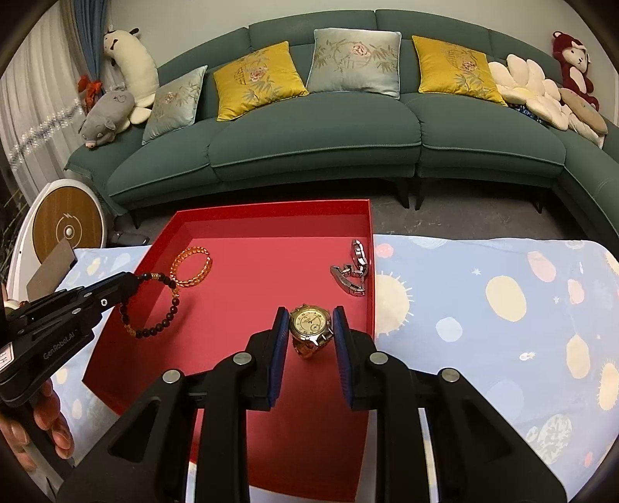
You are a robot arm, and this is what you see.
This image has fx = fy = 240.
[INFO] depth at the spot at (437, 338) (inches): 6.4
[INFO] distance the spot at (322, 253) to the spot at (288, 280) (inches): 1.8
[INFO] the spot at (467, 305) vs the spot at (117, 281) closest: spot at (117, 281)
